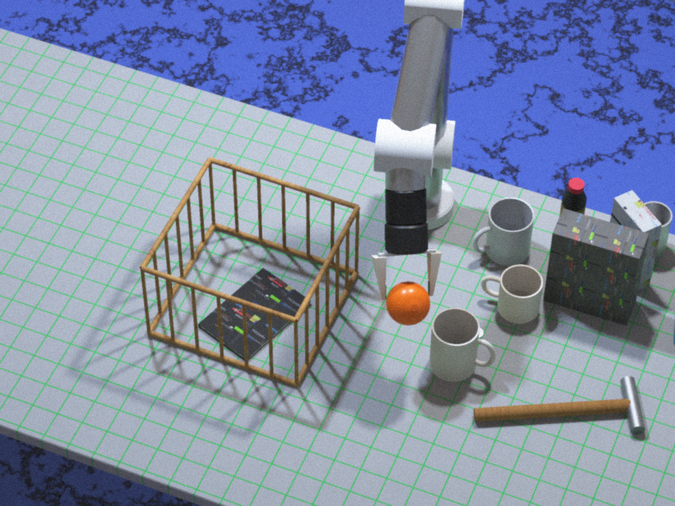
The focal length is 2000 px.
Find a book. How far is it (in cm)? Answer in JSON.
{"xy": [256, 322], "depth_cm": 372.7}
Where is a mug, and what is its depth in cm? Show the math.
Pixel: (517, 293)
Opposite edges: (506, 268), (527, 322)
Span in the image = √((527 - 506)² + (322 - 268)²) = 58 px
True span ≈ 10.8 cm
Distance from the camera = focal length × true span / span in the image = 2000 × 10.8 / 58 = 372.4 cm
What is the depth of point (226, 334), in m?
3.709
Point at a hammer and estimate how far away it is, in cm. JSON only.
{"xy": [573, 408], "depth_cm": 359.1}
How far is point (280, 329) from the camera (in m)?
3.727
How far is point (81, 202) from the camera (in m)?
3.924
